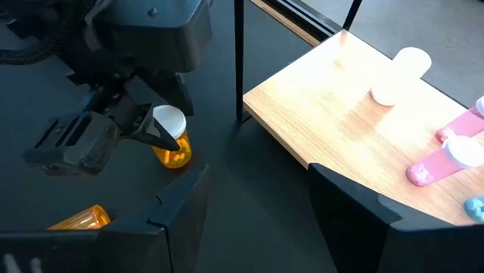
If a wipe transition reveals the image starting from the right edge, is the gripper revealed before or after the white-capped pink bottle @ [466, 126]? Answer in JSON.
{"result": "after"}

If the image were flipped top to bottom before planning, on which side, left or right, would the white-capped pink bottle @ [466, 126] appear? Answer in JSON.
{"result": "right"}

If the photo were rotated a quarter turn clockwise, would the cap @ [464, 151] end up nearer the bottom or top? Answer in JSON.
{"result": "bottom"}

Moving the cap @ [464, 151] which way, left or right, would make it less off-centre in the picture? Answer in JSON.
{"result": "left"}

